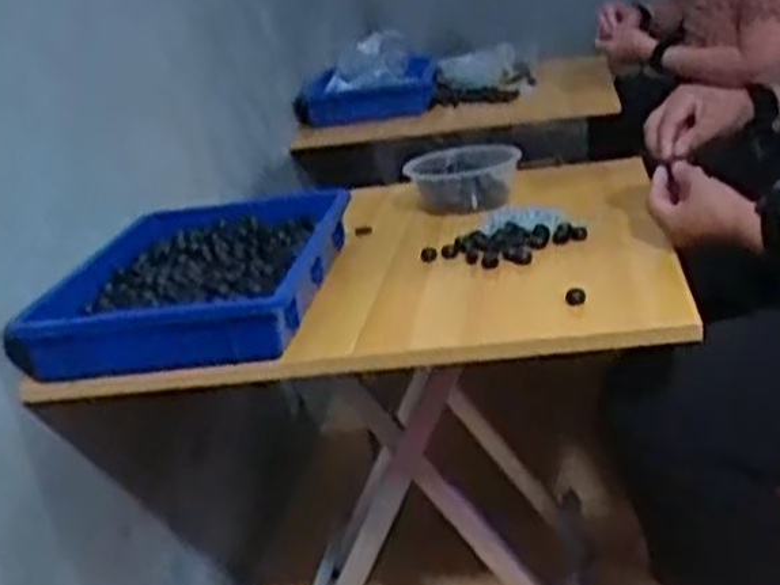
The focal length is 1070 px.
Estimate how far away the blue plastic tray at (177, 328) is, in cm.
110.2
